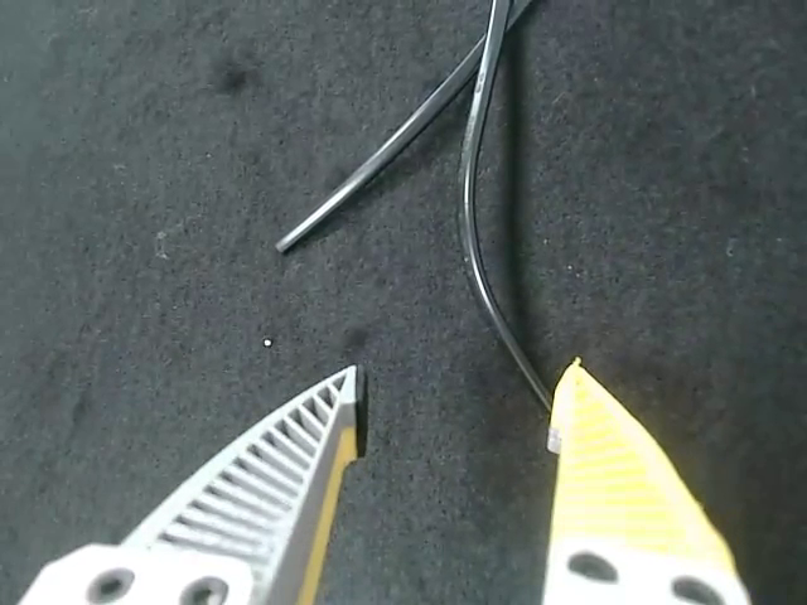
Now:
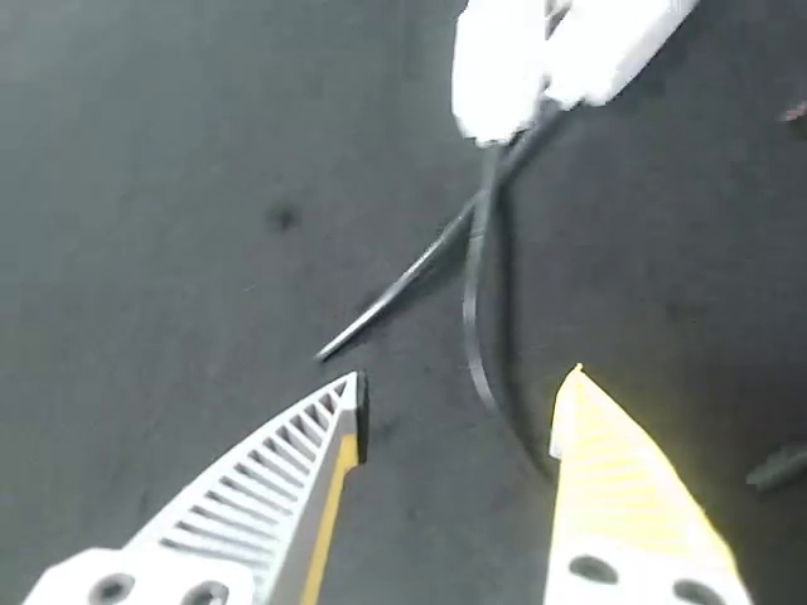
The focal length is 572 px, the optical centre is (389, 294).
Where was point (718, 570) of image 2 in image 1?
on the gripper
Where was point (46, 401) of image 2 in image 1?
out of view
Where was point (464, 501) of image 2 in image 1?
[449, 427]
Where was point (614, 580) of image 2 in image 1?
on the gripper
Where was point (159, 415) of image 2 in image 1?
[90, 318]
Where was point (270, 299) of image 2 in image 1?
[219, 179]
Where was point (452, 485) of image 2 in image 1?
[435, 408]
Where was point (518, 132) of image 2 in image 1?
out of view
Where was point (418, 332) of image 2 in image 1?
[399, 219]
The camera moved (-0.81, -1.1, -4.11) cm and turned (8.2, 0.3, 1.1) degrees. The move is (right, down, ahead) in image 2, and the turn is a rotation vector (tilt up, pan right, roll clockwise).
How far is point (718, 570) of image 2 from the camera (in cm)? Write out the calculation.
Match in image 1: it moves with the camera, so can't triangulate
Depth by eye ~ 7.3 cm
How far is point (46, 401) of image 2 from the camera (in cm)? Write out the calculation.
Match in image 1: out of view, so can't triangulate
Depth by eye ~ 25.0 cm
